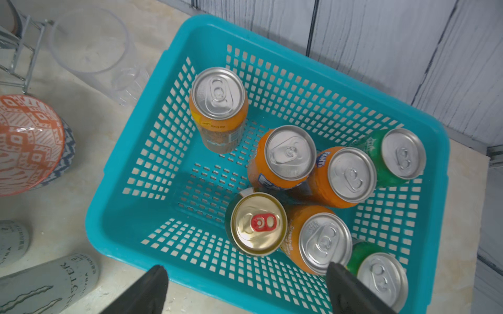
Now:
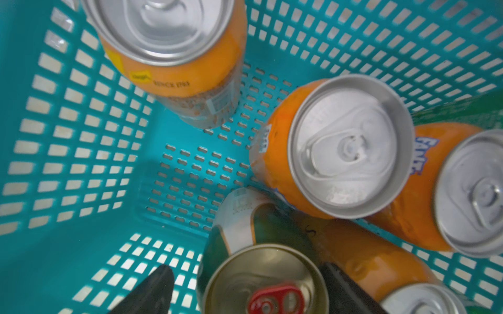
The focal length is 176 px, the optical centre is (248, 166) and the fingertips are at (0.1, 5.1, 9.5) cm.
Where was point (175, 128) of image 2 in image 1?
[201, 153]
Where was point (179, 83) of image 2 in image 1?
[221, 126]
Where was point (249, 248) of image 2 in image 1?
[251, 194]
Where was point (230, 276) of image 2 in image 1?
[242, 206]
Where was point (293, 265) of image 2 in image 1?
[270, 203]
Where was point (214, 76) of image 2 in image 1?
[234, 124]
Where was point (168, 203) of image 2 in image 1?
[192, 201]
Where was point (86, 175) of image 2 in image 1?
[156, 173]
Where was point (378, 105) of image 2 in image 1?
[301, 136]
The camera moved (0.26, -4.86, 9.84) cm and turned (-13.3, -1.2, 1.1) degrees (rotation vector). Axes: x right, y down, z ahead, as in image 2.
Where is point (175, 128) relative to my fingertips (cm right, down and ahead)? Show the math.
Same point in image 1: (201, 153)
Lens distortion: small
Without the rotation = (201, 153) rotated by (13.3, 1.2, -1.1) degrees = (202, 112)
Shift in x = 202 - 175 = 27 px
Pixels from centre = 202 - 248 = -46 px
Depth = (focal length * move right - pixels from centre * move ahead) / shift = (176 * 0.26 - (-46) * 9.84) / 27 = (45.76 - (-452.64)) / 27 = 498.4 / 27 = 18.5 cm
Right of the camera ~ -7.6 cm
Down from the camera ~ -3.7 cm
Offset = (right, down, depth) - fingertips = (-7.6, -3.7, 18.5) - (0.1, 5.1, 9.5) = (-7.7, -8.8, 9.0) cm
Between the fingers? no
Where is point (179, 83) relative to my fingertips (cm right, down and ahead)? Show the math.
Same point in image 1: (221, 126)
Lens distortion: small
Without the rotation = (221, 126) rotated by (13.3, 1.2, -1.1) degrees = (221, 81)
Shift in x = 221 - 179 = 42 px
Pixels from centre = 221 - 248 = -27 px
Depth = (focal length * move right - pixels from centre * move ahead) / shift = (176 * 0.26 - (-27) * 9.84) / 42 = (45.76 - (-265.68)) / 42 = 311.44 / 42 = 7.4 cm
Right of the camera ~ -2.9 cm
Down from the camera ~ -3.3 cm
Offset = (right, down, depth) - fingertips = (-2.9, -3.3, 7.4) - (0.1, 5.1, 9.5) = (-3.0, -8.4, -2.1) cm
Between the fingers? no
